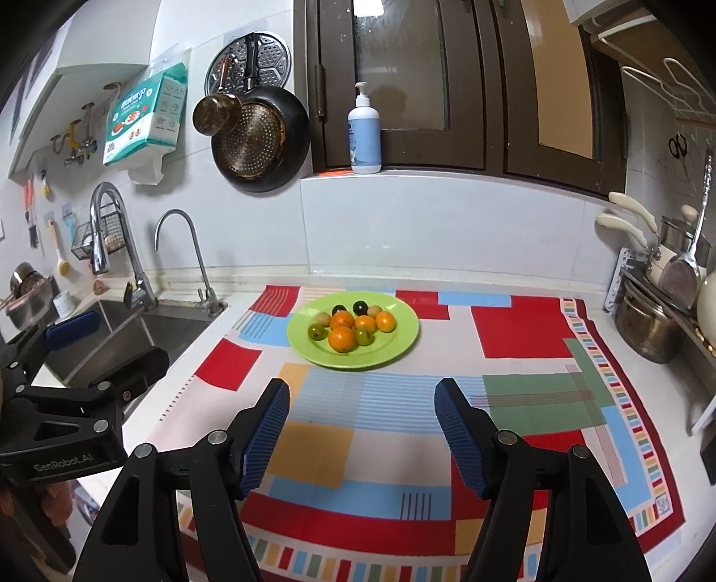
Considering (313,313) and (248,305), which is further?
(248,305)

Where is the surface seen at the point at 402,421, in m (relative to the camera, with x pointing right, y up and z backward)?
(0.048, -0.136, -0.308)

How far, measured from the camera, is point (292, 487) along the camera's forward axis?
0.235 meters

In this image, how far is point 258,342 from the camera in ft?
1.493

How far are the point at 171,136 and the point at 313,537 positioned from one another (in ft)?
2.423

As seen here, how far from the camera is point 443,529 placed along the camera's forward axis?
0.187 meters

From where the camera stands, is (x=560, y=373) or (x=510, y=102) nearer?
(x=560, y=373)

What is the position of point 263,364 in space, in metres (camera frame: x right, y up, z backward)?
(-0.154, -0.088, -0.406)

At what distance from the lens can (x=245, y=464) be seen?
6.5 centimetres

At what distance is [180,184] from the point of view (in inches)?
20.57

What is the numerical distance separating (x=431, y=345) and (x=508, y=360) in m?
0.129

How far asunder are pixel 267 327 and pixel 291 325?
0.211 feet

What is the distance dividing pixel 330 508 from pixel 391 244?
1.505 feet

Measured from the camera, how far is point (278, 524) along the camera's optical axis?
7.73 inches

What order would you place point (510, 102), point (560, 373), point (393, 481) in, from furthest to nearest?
point (510, 102), point (560, 373), point (393, 481)

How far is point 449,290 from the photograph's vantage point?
539 mm

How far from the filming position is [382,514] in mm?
208

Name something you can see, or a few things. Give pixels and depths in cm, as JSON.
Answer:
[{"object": "lime-green plate", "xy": [401, 342], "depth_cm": 41.6}]
